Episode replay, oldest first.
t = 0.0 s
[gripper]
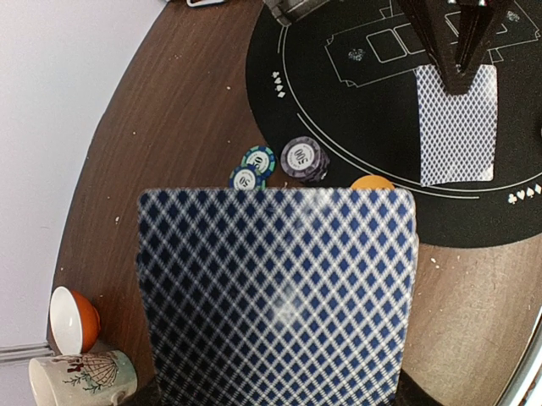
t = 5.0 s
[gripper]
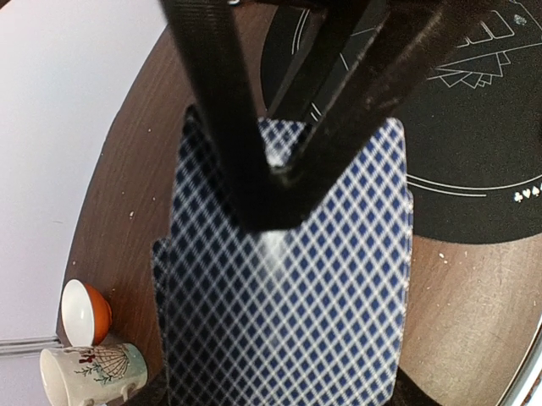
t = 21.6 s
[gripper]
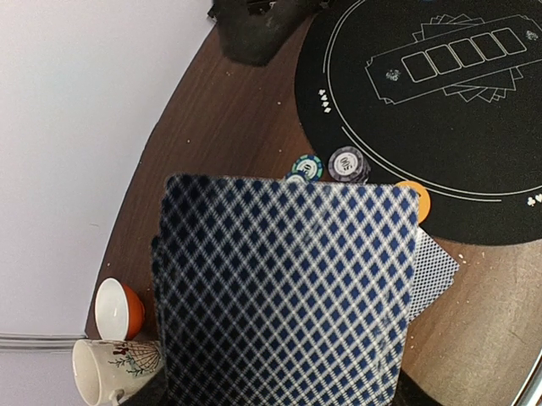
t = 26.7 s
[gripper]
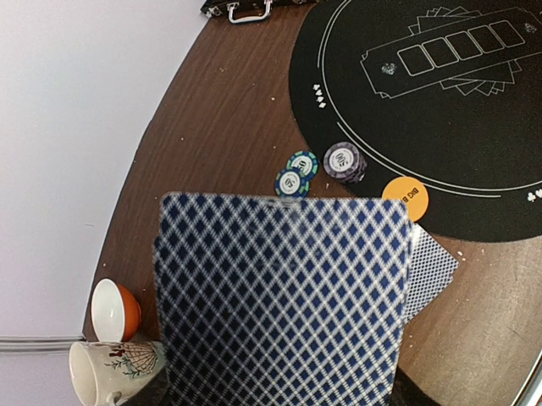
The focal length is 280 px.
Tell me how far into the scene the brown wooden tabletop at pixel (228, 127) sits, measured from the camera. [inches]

16.2 in

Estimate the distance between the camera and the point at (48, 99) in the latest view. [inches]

14.1 in

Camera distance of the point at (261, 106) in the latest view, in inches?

15.4 in

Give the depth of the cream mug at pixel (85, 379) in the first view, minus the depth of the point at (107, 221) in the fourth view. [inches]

-11.4 in

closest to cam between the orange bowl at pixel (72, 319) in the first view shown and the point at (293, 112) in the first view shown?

The point at (293, 112) in the first view shown

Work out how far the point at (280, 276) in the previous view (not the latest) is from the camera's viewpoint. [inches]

2.4 in

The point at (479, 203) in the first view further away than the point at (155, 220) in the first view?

Yep

